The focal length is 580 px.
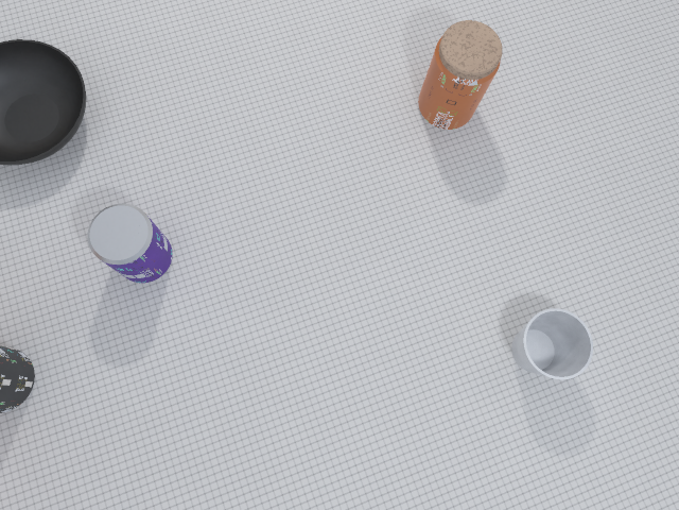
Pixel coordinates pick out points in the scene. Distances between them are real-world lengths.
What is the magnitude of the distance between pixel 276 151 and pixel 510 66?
377 millimetres

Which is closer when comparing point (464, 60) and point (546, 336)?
point (464, 60)

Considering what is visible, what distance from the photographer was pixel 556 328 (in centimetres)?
74.5

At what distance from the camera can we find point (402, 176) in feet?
2.70

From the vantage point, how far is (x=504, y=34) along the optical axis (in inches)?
35.05

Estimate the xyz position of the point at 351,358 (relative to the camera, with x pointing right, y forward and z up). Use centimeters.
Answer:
(1.6, 75.5, -13.4)

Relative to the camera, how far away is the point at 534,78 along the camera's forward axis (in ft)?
2.87

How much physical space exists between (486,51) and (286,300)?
401mm

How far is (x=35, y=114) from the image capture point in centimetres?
81.6

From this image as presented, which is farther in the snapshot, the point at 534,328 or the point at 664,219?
the point at 664,219

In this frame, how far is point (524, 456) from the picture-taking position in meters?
0.73

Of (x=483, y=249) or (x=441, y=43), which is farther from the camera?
(x=483, y=249)

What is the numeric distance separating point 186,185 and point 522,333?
0.48m

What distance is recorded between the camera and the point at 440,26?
889mm

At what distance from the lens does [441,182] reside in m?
0.82

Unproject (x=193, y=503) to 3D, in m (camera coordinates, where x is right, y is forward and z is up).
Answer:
(-0.176, 0.703, -0.299)

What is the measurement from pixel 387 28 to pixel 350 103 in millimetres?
141

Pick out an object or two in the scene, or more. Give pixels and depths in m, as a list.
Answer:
- can (129,243): 0.667 m
- jar (459,73): 0.711 m
- cup (554,344): 0.766 m
